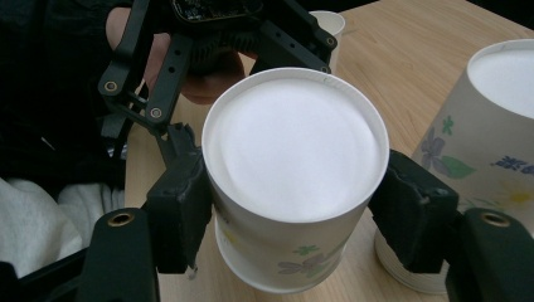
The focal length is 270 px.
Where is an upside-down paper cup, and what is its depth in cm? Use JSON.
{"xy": [294, 183], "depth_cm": 7.8}
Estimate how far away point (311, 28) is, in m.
0.162
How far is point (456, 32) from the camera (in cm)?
42.1
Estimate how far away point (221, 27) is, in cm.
14.7
